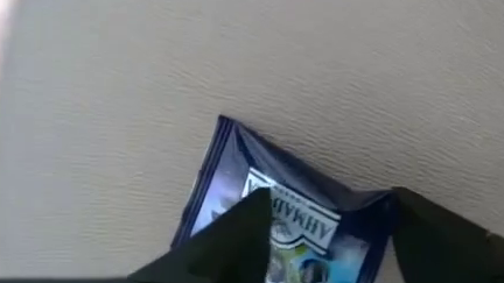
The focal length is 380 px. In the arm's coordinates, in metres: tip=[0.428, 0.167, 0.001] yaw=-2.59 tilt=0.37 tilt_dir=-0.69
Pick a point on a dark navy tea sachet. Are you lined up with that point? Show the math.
Dark navy tea sachet: pixel (294, 233)
Going straight down, the gripper lands at: (333, 206)
Gap right in the image ≈ -0.008 m
Gap up in the image ≈ -0.004 m
Image right, in the arm's axes = (cos(yaw), sin(yaw)) = (cos(-2.59), sin(-2.59)) = (-0.852, -0.524)
Image up, in the arm's axes = (-sin(yaw), cos(yaw)) = (0.524, -0.852)
Move = gap right * image right + gap up * image up = -0.008 * (-0.852, -0.524) + (-0.004) * (0.524, -0.852) = (0.005, 0.008) m
Goal = tip + move = (0.428, 0.167) + (0.005, 0.008) = (0.433, 0.175) m
Distance to move = sqrt(0.005^2 + 0.008^2) = 0.009 m
Lined up (within 0.02 m)? 0.009 < 0.02, so yes
